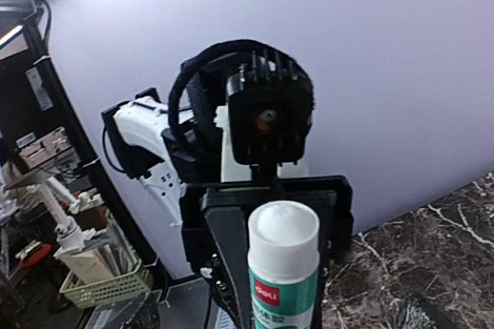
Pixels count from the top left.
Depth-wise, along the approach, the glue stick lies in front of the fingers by 1.2 centimetres.
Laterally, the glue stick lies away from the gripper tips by 0.2 centimetres right.
